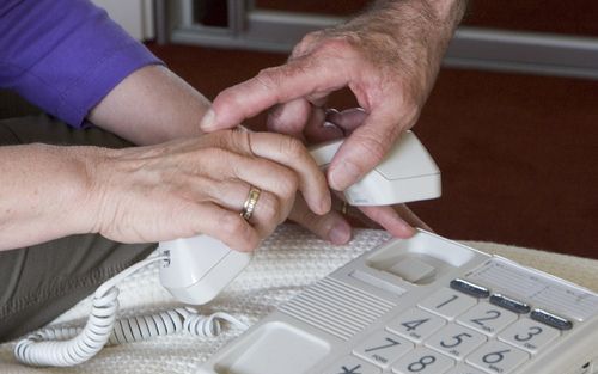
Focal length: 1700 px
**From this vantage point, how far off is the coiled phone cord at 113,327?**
About 122.6 cm.

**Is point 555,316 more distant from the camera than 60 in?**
no

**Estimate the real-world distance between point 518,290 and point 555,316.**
I get 4.7 cm.

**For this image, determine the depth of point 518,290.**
It's about 116.6 cm away.

